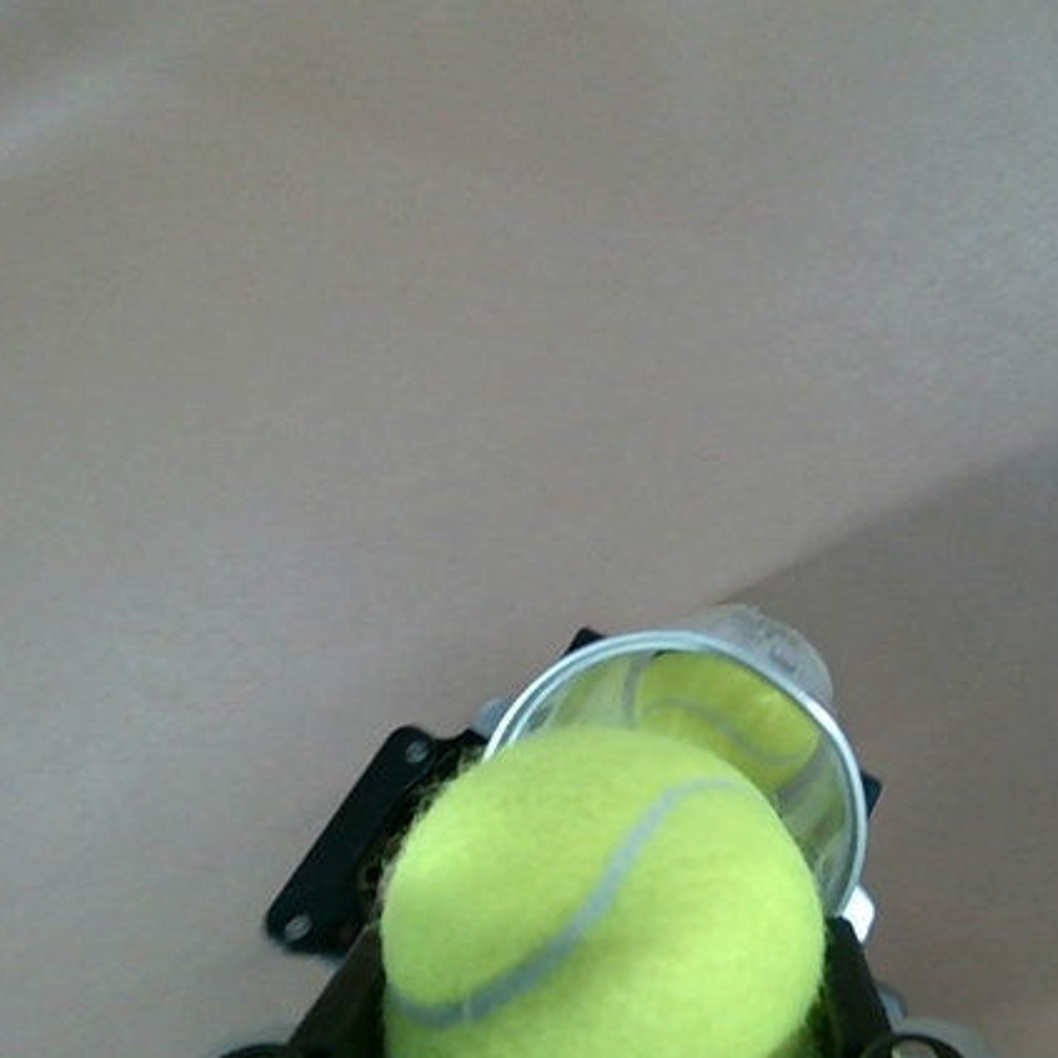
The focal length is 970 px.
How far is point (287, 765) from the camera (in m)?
0.409
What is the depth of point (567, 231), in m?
0.370
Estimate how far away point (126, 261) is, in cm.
38.5
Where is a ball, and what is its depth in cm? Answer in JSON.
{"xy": [605, 966], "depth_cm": 12.2}
